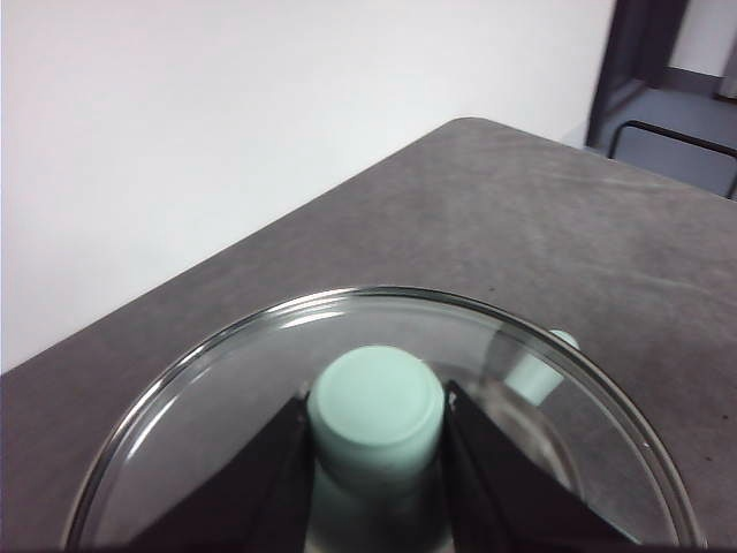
Out of the surface at (282, 392) and the surface at (586, 50), which one is the farther away?
surface at (586, 50)
What's farther from the viewpoint: the lid at (232, 380) or the surface at (43, 357)?
surface at (43, 357)
The surface at (248, 137) is how far from the camera? (Unit: cm) No need to be exact. Just the number.
60
What's the distance from my viewpoint to the surface at (52, 338)? (Unit: cm) No need to be exact. Just the number.
54
Give an estimate of the distance between the surface at (52, 338) and the lid at (232, 380). (Unit: cm) No need to be exact. Just the number.
46
